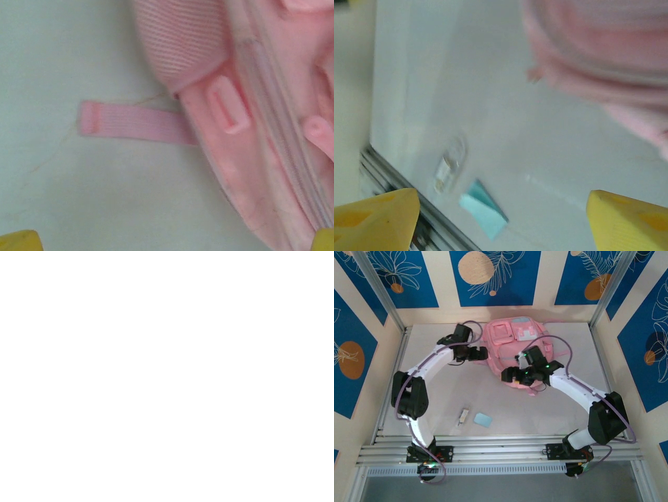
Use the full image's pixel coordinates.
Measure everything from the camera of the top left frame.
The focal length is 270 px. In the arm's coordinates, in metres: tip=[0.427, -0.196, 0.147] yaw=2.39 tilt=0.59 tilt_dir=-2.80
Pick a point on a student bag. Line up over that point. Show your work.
Student bag: at (280, 116)
Going straight down, the gripper lands at: (130, 197)
Gap right in the image ≈ 0.075 m
Gap up in the image ≈ 0.053 m
Image right, in the arm's axes = (cos(yaw), sin(yaw)) = (cos(2.39), sin(2.39)) = (-0.731, 0.683)
Image up, in the arm's axes = (-sin(yaw), cos(yaw)) = (-0.683, -0.731)
Move = gap right × image right + gap up × image up = 0.075 × (-0.731, 0.683) + 0.053 × (-0.683, -0.731) = (-0.091, 0.012) m
New position = tip + move = (0.427, -0.196) + (-0.091, 0.012) = (0.336, -0.184) m
Length of the move = √((-0.091)² + 0.012²) = 0.092 m
Lined up already (within 0.02 m)? 0.092 ≥ 0.02, so no
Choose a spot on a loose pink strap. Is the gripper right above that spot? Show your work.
Loose pink strap: at (132, 124)
Going straight down, the gripper lands at: (130, 197)
Gap right in the image ≈ 0.001 m
Gap up in the image ≈ 0.059 m
Image right, in the arm's axes = (cos(yaw), sin(yaw)) = (cos(2.39), sin(2.39)) = (-0.731, 0.683)
Image up, in the arm's axes = (-sin(yaw), cos(yaw)) = (-0.683, -0.731)
Move = gap right × image right + gap up × image up = 0.001 × (-0.731, 0.683) + 0.059 × (-0.683, -0.731) = (-0.041, -0.042) m
New position = tip + move = (0.427, -0.196) + (-0.041, -0.042) = (0.386, -0.238) m
Length of the move = √((-0.041)² + (-0.042)²) = 0.059 m
Lined up (within 0.02 m)? 0.059 ≥ 0.02, so no
